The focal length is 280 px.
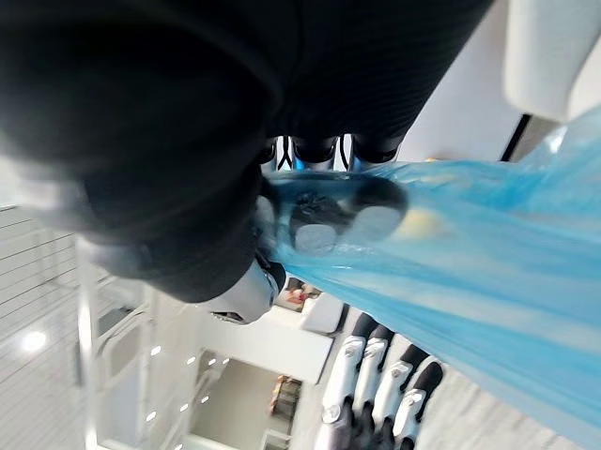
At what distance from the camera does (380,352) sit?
0.20m

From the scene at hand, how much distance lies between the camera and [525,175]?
0.09 m

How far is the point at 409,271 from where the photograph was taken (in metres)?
0.09

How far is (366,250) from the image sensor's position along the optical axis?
8.7cm

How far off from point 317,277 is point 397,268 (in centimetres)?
2.6

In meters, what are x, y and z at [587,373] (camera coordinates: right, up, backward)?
(0.080, -0.037, -0.074)

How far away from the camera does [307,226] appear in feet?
0.27

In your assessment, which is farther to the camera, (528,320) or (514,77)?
(514,77)

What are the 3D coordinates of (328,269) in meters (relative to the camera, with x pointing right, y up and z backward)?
(0.012, -0.011, -0.092)

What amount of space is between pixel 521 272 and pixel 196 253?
0.09 meters

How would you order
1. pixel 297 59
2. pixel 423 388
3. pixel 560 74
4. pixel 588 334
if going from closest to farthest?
pixel 297 59, pixel 588 334, pixel 423 388, pixel 560 74

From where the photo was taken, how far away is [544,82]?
0.67 metres

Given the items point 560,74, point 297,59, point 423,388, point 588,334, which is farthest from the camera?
point 560,74

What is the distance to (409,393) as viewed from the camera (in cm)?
19.4

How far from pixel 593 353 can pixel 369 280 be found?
0.06m

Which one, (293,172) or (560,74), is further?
(560,74)

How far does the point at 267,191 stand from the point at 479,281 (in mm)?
68

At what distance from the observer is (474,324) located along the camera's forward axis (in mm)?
83

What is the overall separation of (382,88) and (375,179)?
0.095 ft

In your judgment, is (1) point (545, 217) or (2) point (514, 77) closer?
(1) point (545, 217)

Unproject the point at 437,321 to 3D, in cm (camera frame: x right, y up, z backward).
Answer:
(4.4, -2.6, -8.7)

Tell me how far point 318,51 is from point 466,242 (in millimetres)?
67

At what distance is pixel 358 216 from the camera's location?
3.20 inches
